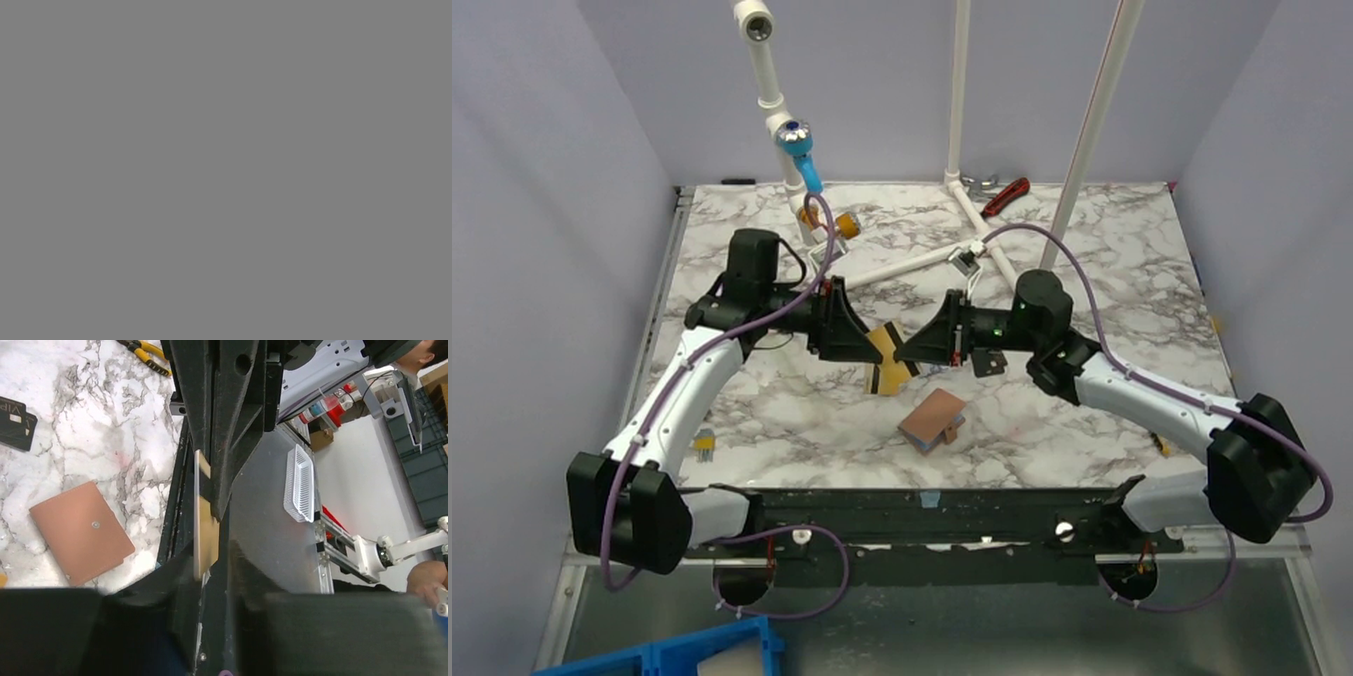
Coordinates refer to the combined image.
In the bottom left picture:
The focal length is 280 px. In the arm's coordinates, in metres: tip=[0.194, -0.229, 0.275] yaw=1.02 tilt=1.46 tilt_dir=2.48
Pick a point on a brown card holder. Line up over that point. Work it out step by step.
Brown card holder: at (81, 532)
Where the gripper would land: (210, 547)
Error right in the picture ≈ -0.014 m
Error up in the picture ≈ 0.083 m
Picture right, in the arm's axes = (cos(yaw), sin(yaw)) = (cos(1.02), sin(1.02)) = (0.523, 0.852)
Picture up, in the arm's axes = (-sin(yaw), cos(yaw)) = (-0.852, 0.523)
Move = error right × picture right + error up × picture up = -0.014 × (0.523, 0.852) + 0.083 × (-0.852, 0.523) = (-0.078, 0.031) m
New position = tip + move = (0.194, -0.229) + (-0.078, 0.031) = (0.116, -0.198) m
Length of the move = √((-0.078)² + 0.031²) = 0.084 m
Lined up before moving (within 0.02 m)? 0.084 ≥ 0.02, so no
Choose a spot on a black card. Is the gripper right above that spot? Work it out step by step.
Black card: at (15, 423)
Where the gripper would land: (210, 547)
Error right in the picture ≈ -0.117 m
Error up in the picture ≈ 0.205 m
Picture right, in the arm's axes = (cos(yaw), sin(yaw)) = (cos(1.02), sin(1.02)) = (0.523, 0.852)
Picture up, in the arm's axes = (-sin(yaw), cos(yaw)) = (-0.852, 0.523)
Move = error right × picture right + error up × picture up = -0.117 × (0.523, 0.852) + 0.205 × (-0.852, 0.523) = (-0.236, 0.008) m
New position = tip + move = (0.194, -0.229) + (-0.236, 0.008) = (-0.042, -0.221) m
Length of the move = √((-0.236)² + 0.008²) = 0.236 m
Lined up (within 0.02 m)? 0.236 ≥ 0.02, so no
